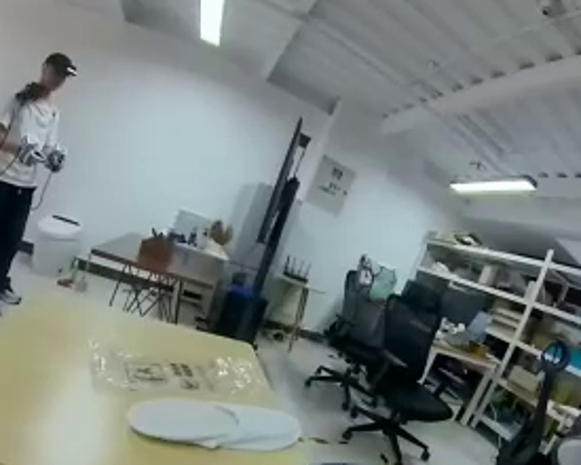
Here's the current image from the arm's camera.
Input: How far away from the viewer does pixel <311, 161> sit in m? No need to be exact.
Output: 3.8 m
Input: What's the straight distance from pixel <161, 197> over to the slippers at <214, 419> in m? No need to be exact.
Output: 3.4 m
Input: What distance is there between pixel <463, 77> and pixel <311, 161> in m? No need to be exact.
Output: 1.9 m
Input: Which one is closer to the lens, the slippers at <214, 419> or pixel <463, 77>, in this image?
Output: The slippers at <214, 419>
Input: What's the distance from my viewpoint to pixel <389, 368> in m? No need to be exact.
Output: 1.8 m
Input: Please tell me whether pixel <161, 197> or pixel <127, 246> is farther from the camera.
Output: Pixel <161, 197>
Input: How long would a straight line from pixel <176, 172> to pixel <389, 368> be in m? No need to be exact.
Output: 3.0 m
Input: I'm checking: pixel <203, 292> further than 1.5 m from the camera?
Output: Yep
